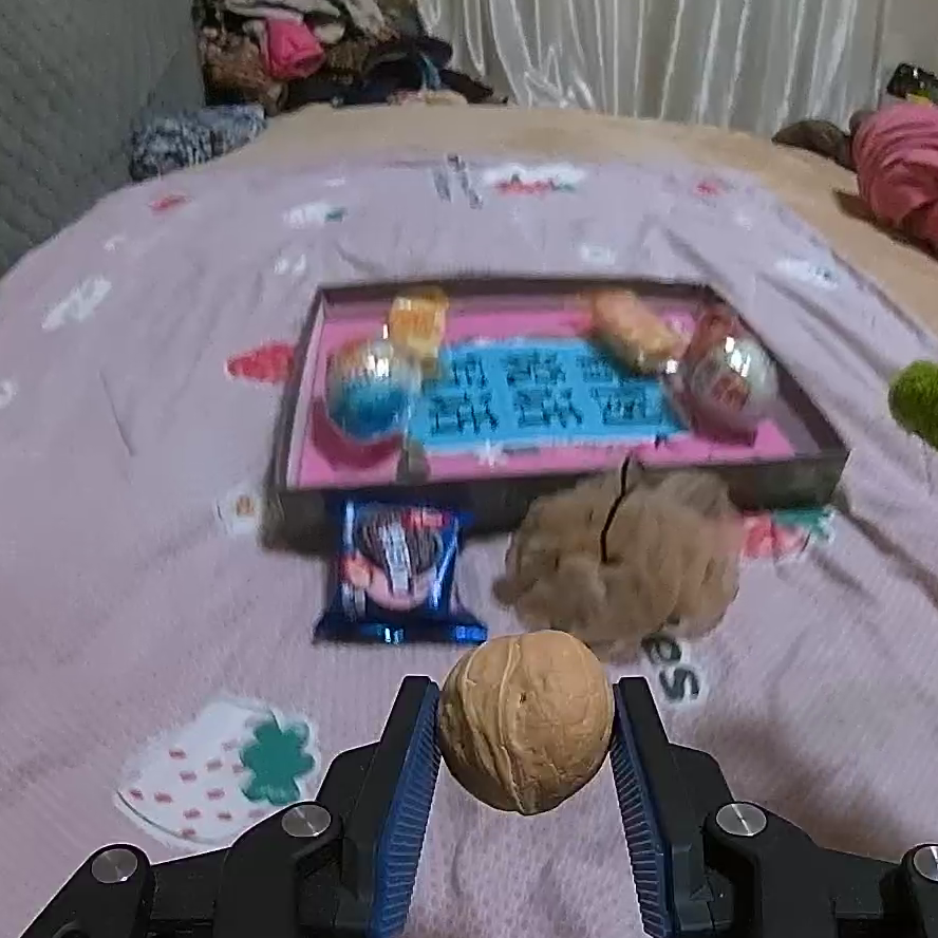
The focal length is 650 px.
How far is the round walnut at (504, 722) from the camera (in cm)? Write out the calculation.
Real span ≈ 3.1 cm
Edges: (438, 722), (612, 722)
Apparent span = 612 - 438 = 174 px
Distance from the camera = focal length * real span / apparent span = 650 * 3.1 / 174 = 11.6 cm
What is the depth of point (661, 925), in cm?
7.0
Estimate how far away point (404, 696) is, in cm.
11.2
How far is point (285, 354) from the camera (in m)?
0.42
